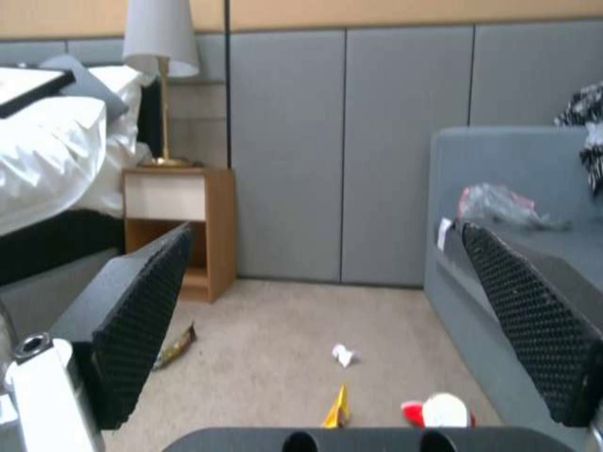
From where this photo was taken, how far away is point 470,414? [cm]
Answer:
Point 470,414 sits about 71.0 cm away.
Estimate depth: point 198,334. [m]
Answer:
1.095 m from the camera.
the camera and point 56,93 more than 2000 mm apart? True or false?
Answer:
false
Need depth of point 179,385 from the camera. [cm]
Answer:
Its depth is about 82.9 cm.
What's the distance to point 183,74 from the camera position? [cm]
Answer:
Its depth is about 144.8 cm.
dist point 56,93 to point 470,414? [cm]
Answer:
I'd say 146.8 cm.
